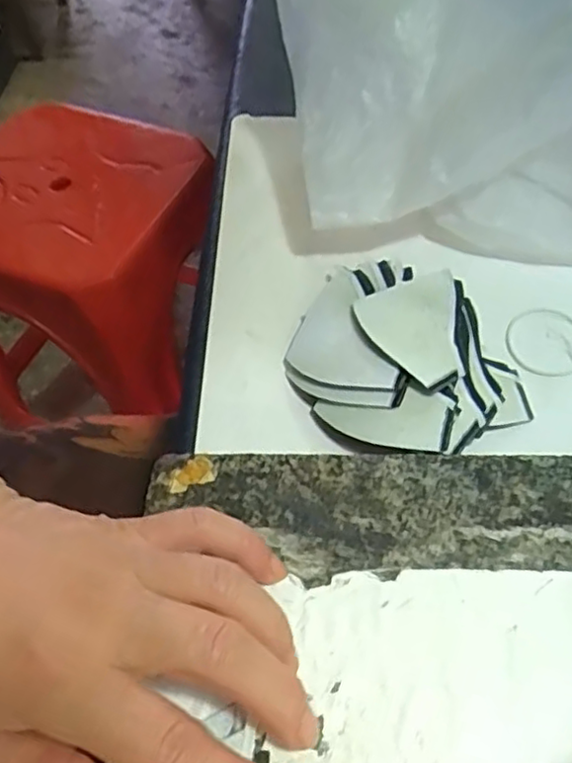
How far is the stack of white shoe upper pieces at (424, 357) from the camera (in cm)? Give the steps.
Endpoints: (285, 372), (518, 374)
Real span: about 12.2 cm
Apparent span = sqrt((518 - 285)^2 + (374 - 372)^2) = 233 px
Focal length: about 660 px
Depth = focal length * real span / apparent span = 660 * 12.2 / 233 = 34.6 cm
